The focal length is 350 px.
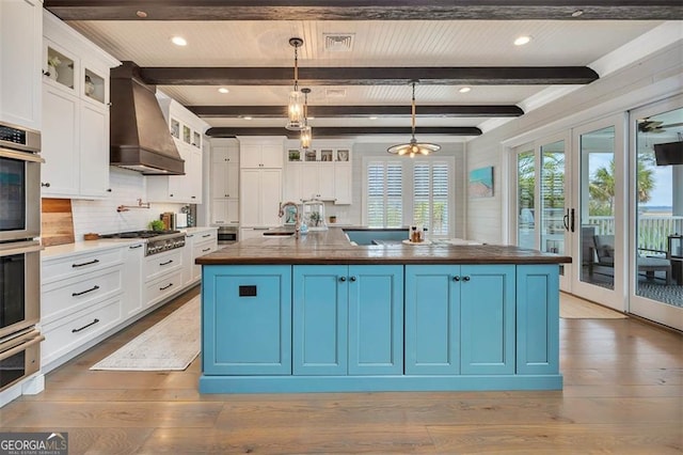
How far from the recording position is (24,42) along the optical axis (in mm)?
2240

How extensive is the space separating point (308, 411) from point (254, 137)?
6020mm

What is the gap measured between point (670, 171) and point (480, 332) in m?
3.00

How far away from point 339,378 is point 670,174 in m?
3.88

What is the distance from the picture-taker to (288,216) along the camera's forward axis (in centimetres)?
686

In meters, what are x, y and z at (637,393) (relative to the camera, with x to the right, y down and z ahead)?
(1.92, 1.08, 2.30)

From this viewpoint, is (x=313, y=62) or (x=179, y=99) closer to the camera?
(x=313, y=62)

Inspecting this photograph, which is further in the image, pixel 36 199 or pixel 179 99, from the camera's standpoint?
pixel 179 99

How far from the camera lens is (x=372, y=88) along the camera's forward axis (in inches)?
194

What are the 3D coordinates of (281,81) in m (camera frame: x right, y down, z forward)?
(-0.71, -1.72, 4.18)

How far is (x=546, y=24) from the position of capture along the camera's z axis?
10.7 feet

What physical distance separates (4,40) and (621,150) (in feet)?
18.2

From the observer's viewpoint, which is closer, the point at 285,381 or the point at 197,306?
the point at 285,381

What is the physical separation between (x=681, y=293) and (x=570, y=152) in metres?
2.12

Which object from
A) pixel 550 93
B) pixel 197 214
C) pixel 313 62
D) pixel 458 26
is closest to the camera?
pixel 458 26

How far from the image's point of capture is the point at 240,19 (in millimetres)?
2863

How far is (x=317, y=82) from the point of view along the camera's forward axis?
4.14m

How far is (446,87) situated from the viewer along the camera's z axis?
4.89 meters

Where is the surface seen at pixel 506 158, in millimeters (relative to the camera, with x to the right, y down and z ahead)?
(2965, -1238, 6359)

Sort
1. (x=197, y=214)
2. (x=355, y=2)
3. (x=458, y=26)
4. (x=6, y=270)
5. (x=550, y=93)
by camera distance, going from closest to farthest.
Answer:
(x=6, y=270) < (x=355, y=2) < (x=458, y=26) < (x=550, y=93) < (x=197, y=214)

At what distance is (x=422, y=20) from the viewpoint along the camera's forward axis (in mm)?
3137

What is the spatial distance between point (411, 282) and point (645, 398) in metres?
1.63

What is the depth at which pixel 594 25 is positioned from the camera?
3.28 m
